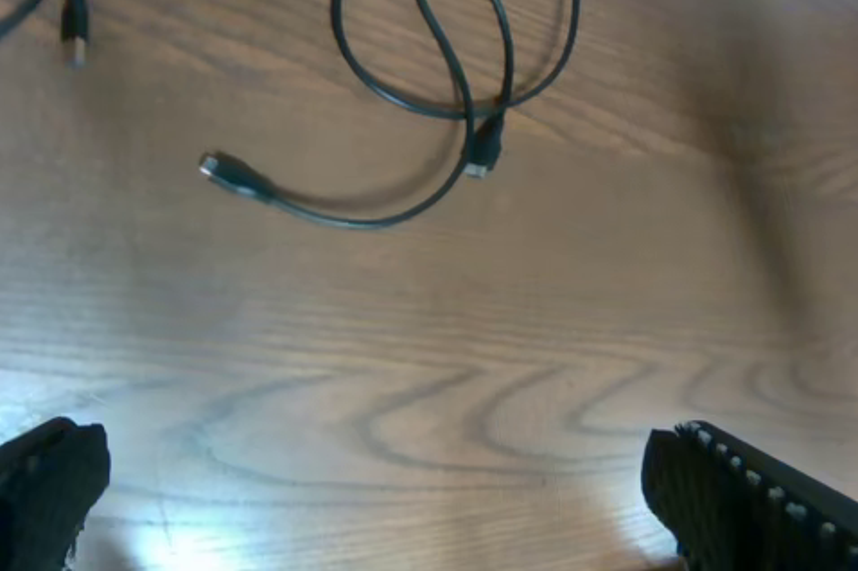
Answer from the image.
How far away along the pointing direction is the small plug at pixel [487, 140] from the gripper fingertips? 343 mm.
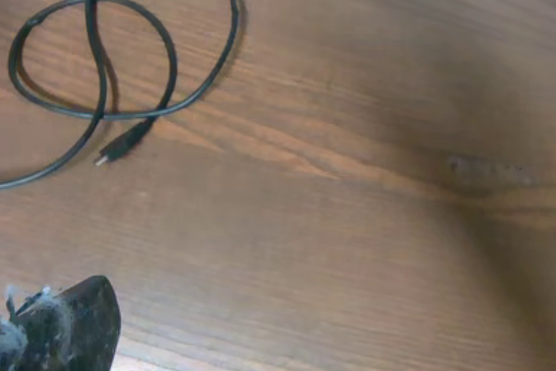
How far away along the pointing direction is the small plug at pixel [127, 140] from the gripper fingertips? 299 mm.
